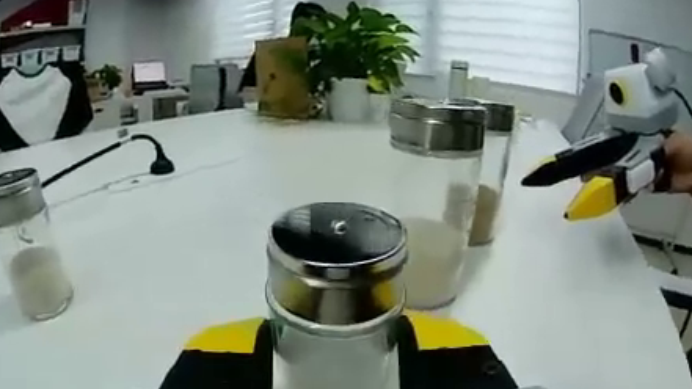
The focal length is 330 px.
Quick check: is the metal lid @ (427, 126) narrow enough for fingers that open to 41 mm? Return a boolean.
=> True
Seen from the camera, does the metal lid appear farther or closer than the green plant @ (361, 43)?
=> Closer.
Considering only the vertical axis of the image, is the green plant down or up from the metal lid?
=> Up.
